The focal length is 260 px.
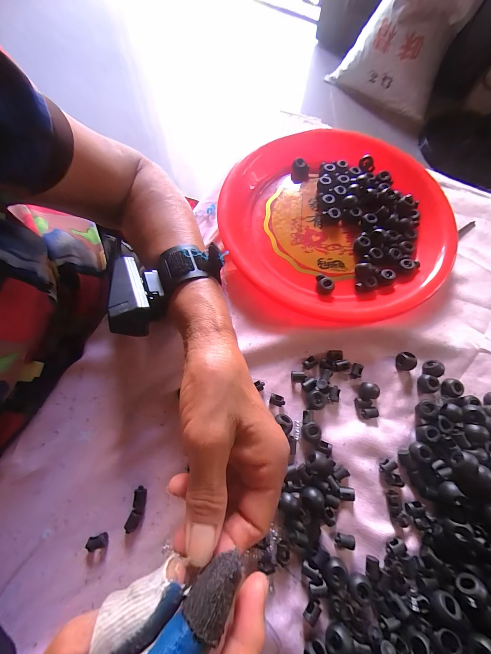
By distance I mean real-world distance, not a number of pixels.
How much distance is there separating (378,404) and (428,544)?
0.11 meters

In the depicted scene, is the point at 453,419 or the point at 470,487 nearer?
the point at 470,487

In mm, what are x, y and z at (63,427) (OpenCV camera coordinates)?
(-161, 89, 232)

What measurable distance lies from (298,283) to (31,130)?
0.25 metres

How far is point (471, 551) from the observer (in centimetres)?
19.8

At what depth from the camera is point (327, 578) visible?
0.644 feet

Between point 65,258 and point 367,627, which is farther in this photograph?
point 65,258

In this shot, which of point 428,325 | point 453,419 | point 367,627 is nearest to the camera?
point 367,627

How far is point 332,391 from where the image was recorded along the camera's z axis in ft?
0.81

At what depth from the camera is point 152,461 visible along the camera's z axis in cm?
22.9

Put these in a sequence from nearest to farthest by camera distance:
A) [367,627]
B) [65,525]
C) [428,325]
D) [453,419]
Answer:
[367,627] < [65,525] < [453,419] < [428,325]

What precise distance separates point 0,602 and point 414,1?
1.67 meters

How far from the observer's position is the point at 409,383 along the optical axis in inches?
10.06

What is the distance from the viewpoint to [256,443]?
0.515 ft

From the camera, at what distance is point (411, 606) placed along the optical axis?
0.19 meters

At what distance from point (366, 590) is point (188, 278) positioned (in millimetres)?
268

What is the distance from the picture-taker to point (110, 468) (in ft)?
0.74

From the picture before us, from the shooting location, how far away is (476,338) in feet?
0.89

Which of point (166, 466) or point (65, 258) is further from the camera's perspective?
point (65, 258)

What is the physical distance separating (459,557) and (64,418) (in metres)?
0.34

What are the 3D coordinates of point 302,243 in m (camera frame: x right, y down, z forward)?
(0.066, -0.097, 0.305)

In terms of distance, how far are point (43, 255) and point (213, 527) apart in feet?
0.79

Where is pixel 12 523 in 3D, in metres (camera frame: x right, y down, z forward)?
(-0.185, 0.156, 0.209)
